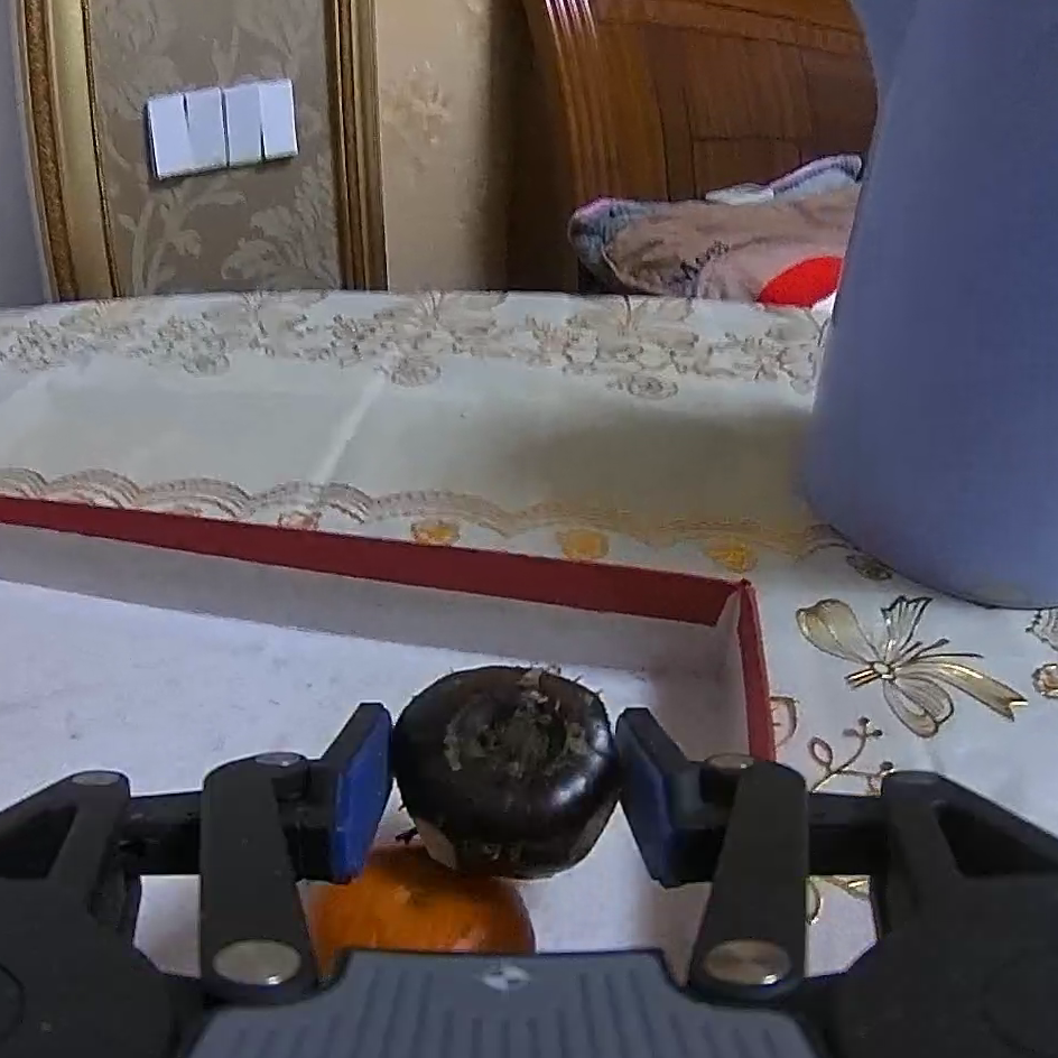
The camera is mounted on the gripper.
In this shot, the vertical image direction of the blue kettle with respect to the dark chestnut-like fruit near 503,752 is up.
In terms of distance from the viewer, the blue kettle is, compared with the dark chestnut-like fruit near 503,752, farther.
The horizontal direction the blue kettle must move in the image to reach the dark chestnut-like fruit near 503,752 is left.
